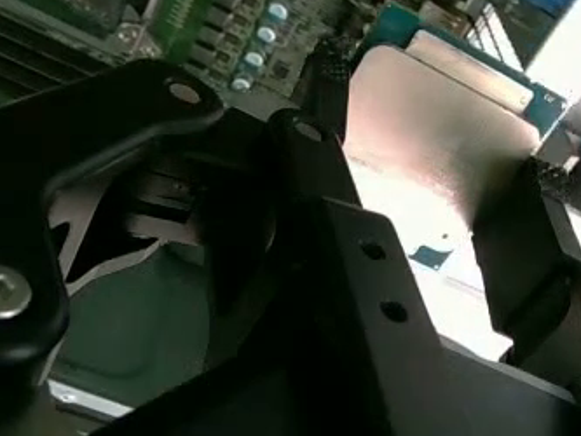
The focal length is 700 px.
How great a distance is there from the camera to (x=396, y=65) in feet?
0.45

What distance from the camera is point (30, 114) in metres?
0.09

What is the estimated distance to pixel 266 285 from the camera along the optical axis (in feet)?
0.30

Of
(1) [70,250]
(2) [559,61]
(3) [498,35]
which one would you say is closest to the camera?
(1) [70,250]

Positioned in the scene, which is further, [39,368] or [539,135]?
[539,135]

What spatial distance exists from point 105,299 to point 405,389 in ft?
0.79

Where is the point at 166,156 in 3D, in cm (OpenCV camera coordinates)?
(-1.7, -0.9, 10.2)

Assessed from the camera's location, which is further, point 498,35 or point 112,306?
point 112,306

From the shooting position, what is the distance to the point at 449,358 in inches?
3.32

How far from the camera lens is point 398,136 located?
14.1 cm

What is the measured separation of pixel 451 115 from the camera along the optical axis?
0.460 ft

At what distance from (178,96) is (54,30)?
253 millimetres

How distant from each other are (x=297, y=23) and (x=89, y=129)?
0.24 metres

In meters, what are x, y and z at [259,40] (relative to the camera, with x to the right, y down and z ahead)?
(-0.014, -0.083, 0.324)

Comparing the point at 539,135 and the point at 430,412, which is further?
the point at 539,135

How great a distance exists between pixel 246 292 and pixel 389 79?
0.06m

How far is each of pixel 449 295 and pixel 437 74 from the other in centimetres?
30.5

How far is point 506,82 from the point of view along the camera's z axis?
13.9 cm

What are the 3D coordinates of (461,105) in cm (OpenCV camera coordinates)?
(3.5, -2.3, 13.9)

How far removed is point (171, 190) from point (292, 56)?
233 millimetres

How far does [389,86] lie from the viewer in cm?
13.8

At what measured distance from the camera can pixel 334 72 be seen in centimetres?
13.6

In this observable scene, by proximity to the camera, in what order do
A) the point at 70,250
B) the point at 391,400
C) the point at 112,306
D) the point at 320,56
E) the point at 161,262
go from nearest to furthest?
the point at 391,400 → the point at 70,250 → the point at 320,56 → the point at 112,306 → the point at 161,262
